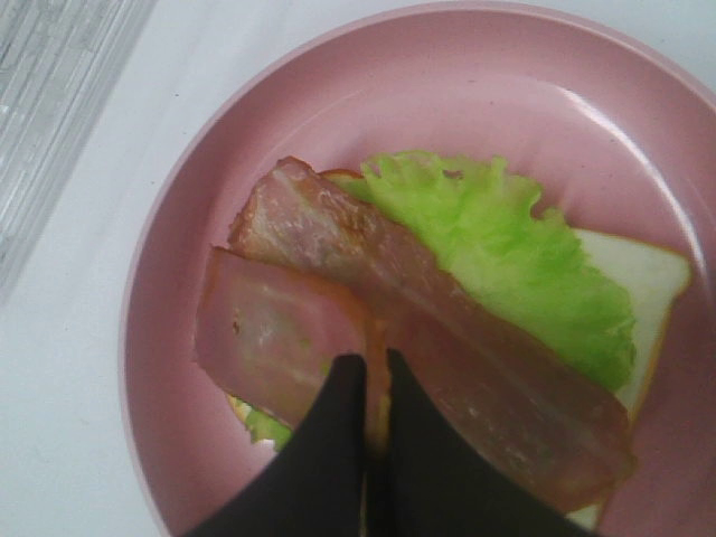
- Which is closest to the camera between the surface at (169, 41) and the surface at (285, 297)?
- The surface at (285, 297)
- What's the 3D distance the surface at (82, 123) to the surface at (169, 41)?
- About 5.4 cm
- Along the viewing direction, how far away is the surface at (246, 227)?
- About 18.4 cm
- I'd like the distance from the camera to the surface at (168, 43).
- About 24.8 cm
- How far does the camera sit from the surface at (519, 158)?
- About 19.5 cm
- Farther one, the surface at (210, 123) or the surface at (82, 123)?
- The surface at (82, 123)
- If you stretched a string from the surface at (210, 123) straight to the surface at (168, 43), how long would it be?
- About 7.7 cm
